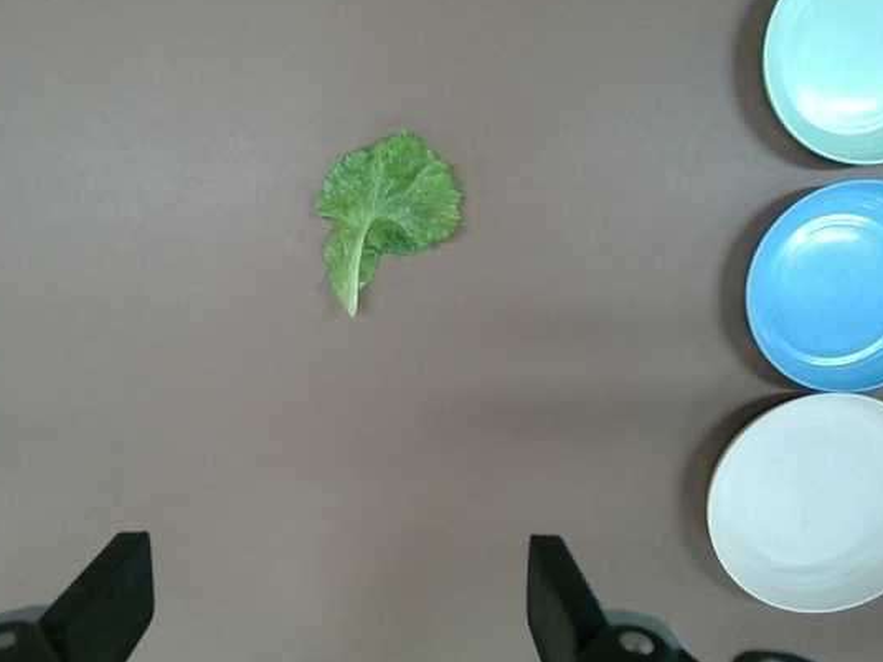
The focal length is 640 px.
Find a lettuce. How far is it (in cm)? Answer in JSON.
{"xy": [391, 197], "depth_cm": 58.9}
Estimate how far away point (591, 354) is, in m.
0.624
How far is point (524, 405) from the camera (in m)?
0.632
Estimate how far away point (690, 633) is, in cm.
66.5
